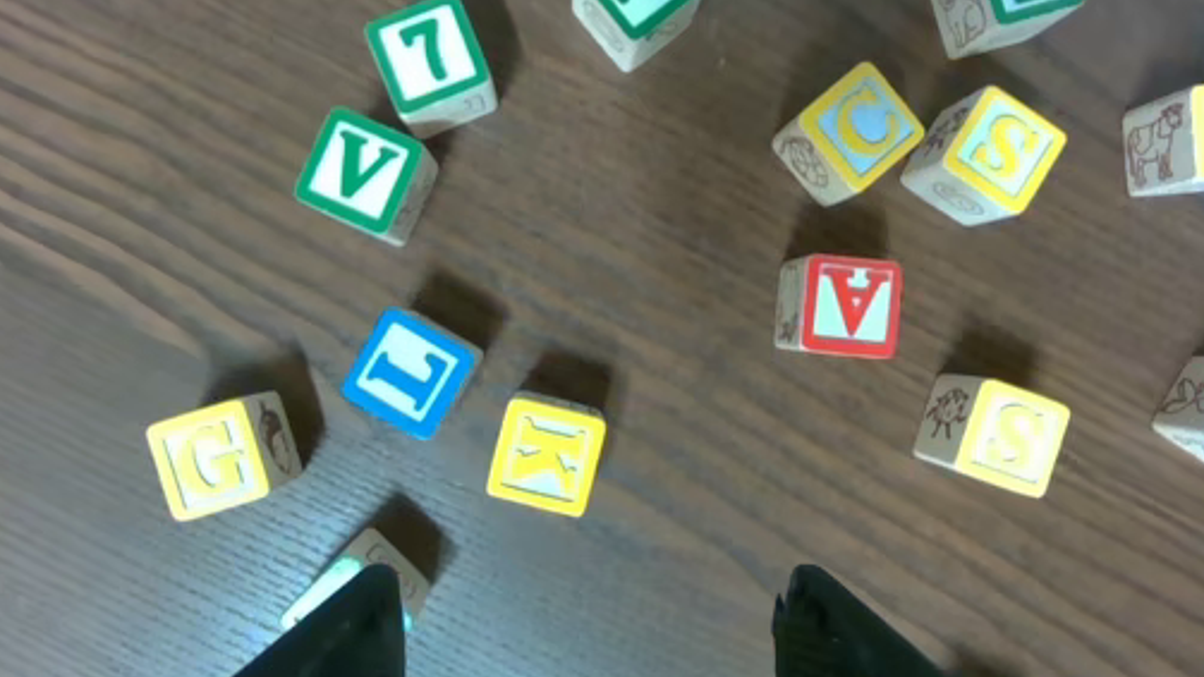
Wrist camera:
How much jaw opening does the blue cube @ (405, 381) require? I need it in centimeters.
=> about 3.0 cm
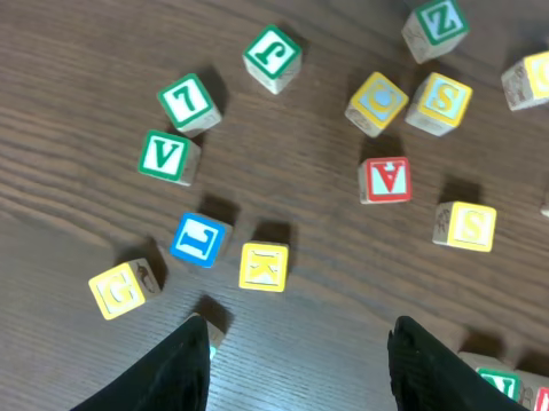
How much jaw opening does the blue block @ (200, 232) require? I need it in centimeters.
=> about 3.1 cm
